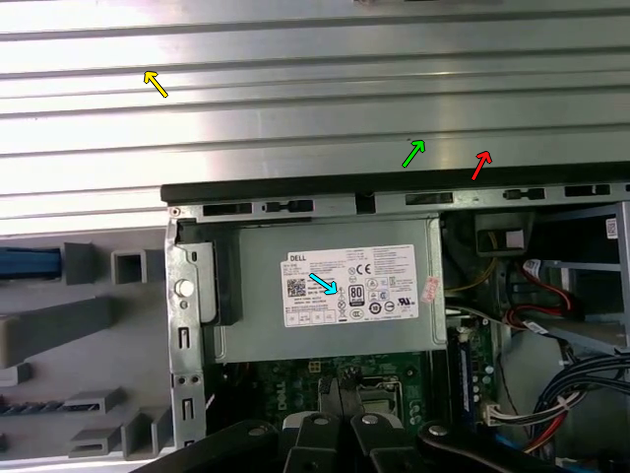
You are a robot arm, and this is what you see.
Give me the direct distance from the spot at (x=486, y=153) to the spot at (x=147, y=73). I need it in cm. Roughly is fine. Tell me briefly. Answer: Around 35 cm, point to point.
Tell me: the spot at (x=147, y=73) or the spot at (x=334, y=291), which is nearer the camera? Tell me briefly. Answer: The closer one is the spot at (x=334, y=291).
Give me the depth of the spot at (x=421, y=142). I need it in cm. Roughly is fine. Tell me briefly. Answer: Somewhere near 39 cm.
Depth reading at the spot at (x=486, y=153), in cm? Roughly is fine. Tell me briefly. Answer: Around 39 cm.
